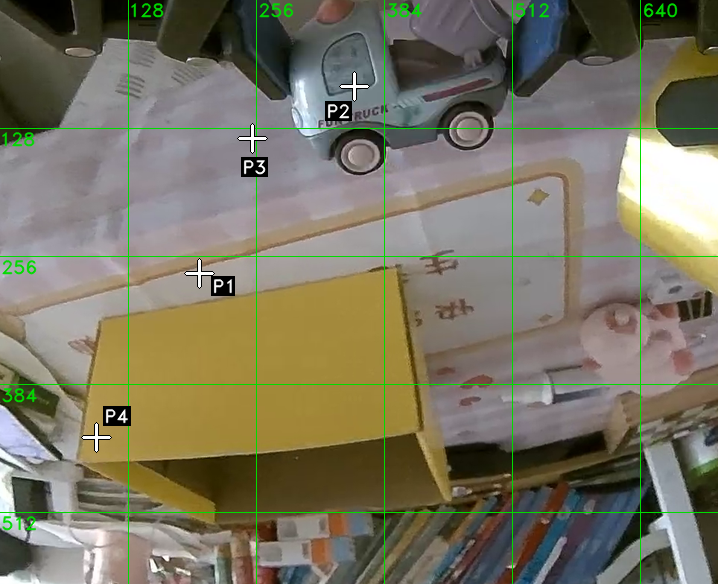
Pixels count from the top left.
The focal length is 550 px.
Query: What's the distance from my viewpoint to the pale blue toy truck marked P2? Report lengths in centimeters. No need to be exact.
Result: 12
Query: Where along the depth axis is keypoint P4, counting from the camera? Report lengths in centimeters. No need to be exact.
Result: 35
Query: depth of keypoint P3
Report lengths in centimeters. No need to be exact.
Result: 35
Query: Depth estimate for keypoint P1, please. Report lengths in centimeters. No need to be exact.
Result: 37
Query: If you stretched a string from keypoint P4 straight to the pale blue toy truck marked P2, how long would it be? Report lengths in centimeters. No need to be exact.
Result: 33
